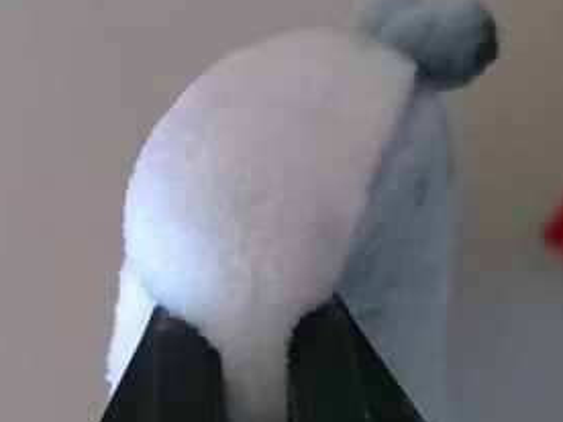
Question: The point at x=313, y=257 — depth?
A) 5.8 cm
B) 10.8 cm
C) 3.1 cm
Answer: B) 10.8 cm

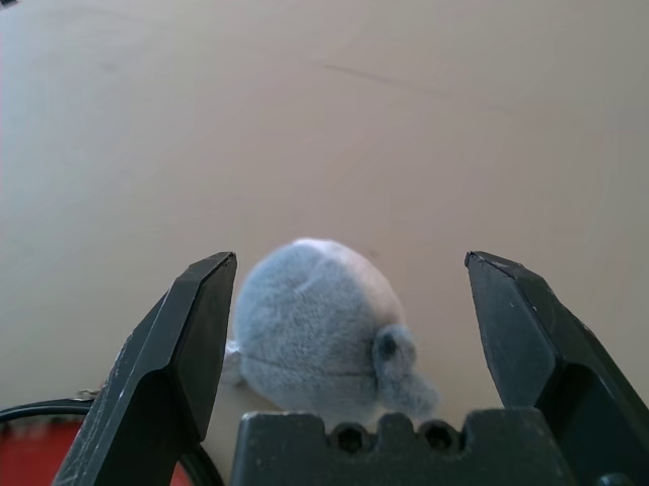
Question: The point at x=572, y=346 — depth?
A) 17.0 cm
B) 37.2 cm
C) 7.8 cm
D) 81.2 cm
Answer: C) 7.8 cm

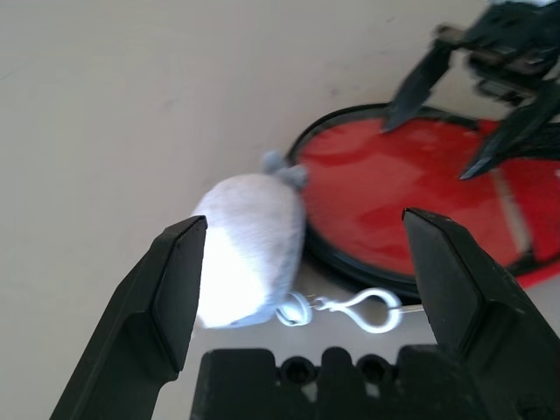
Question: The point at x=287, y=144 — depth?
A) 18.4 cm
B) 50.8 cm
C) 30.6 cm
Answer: C) 30.6 cm

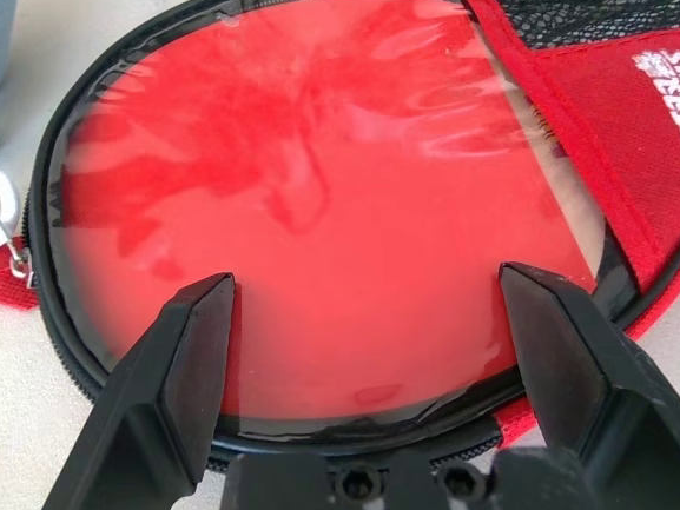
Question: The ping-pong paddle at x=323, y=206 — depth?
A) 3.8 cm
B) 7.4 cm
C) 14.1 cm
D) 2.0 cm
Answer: C) 14.1 cm

